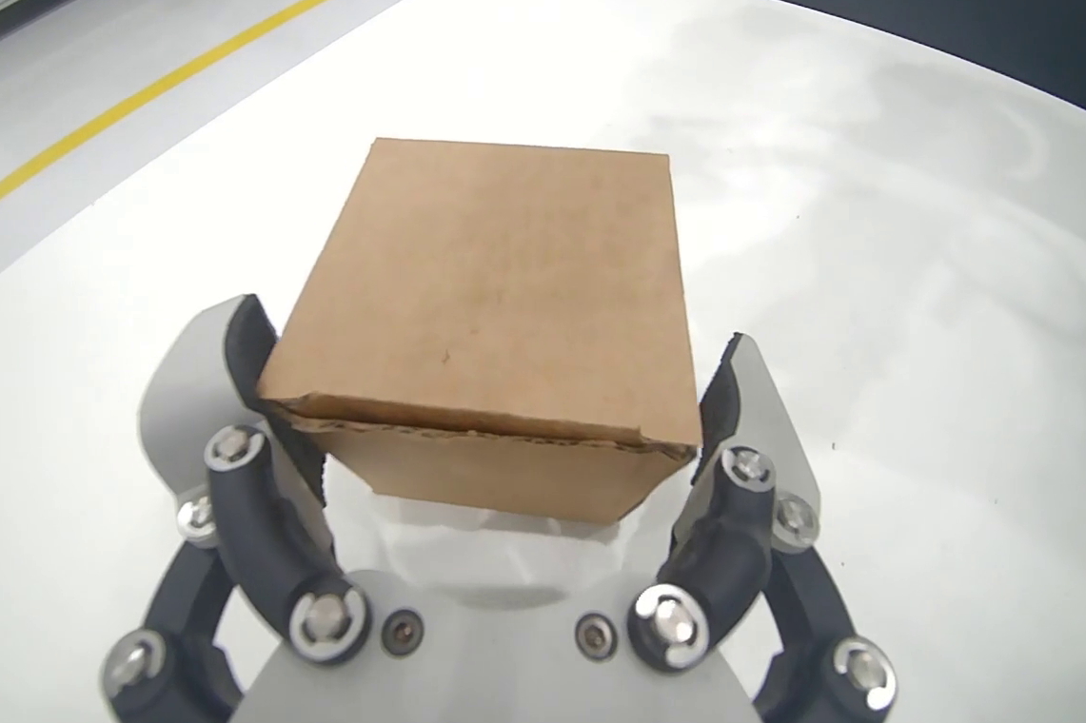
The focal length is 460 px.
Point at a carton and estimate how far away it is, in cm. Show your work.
Pixel: (495, 304)
Edge pixels: (290, 318), (690, 344)
Apparent size = √((690 − 290)² + (344 − 318)²) = 401 px
True size ≈ 8.4 cm
Depth = focal length × true size ÷ apparent size = 460 × 8.4 ÷ 401 = 9.6 cm
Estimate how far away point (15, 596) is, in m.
0.142
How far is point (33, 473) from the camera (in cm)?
16.5
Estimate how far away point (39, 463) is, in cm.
16.7
